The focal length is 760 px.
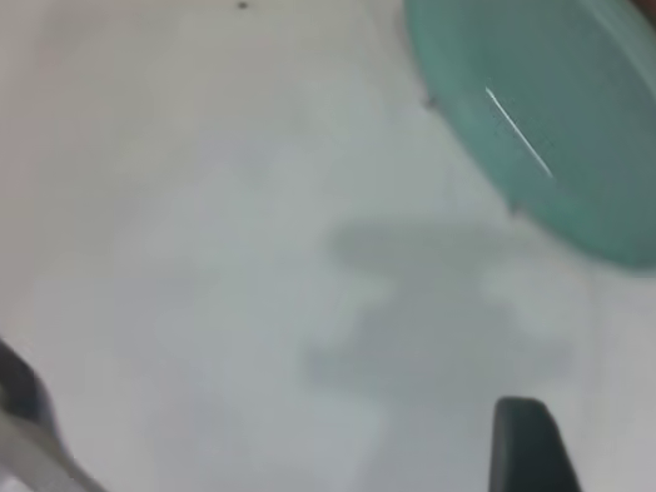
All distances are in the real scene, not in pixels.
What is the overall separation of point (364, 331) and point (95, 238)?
174 millimetres

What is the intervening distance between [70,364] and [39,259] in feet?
0.218

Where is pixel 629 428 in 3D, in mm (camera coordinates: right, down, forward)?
(191, 116, 480)

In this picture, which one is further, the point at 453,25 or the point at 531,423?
the point at 453,25

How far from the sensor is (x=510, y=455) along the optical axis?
0.339 ft

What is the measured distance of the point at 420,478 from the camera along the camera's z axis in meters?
0.476

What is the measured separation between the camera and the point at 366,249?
47.4 centimetres

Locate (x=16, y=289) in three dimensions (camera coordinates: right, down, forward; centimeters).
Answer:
(-18.7, 2.7, 46.8)

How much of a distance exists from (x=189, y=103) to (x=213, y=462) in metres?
0.221

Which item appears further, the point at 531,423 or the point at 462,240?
the point at 462,240

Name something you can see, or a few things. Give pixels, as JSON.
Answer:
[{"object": "green plate", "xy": [606, 170]}]

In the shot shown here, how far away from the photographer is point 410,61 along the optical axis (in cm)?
47.2

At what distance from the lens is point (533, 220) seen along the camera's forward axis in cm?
47.6

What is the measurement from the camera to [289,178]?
18.57 inches

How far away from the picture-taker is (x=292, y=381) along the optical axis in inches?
18.64

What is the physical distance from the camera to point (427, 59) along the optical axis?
1.503ft

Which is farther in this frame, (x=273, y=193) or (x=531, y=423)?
(x=273, y=193)

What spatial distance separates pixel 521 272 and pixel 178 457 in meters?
0.242
